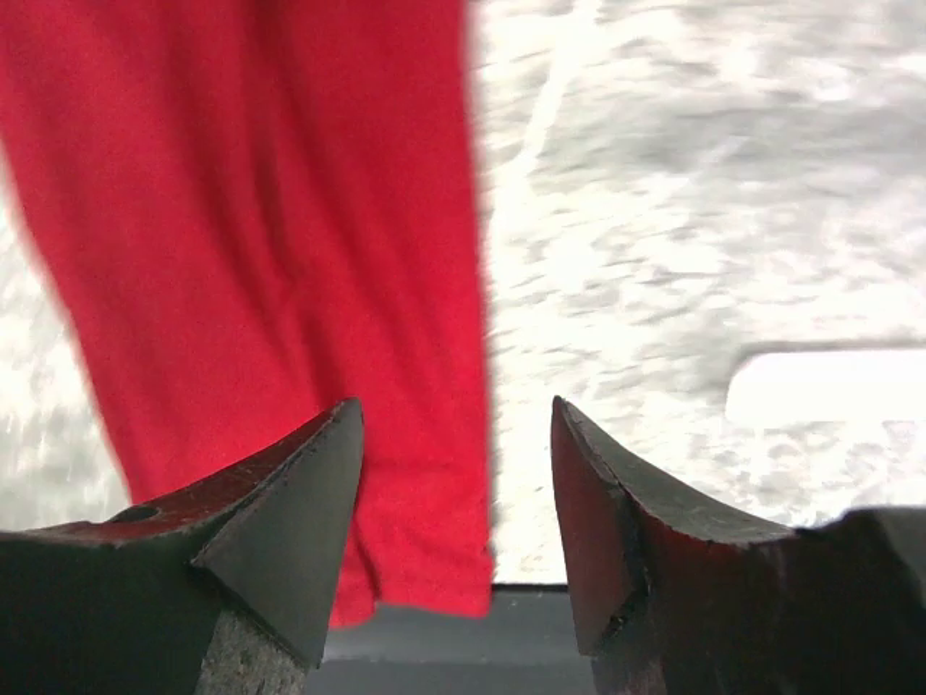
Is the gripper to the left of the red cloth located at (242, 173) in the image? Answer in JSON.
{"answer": false}

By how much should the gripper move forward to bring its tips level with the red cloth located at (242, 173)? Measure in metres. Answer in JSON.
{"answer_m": 0.149}

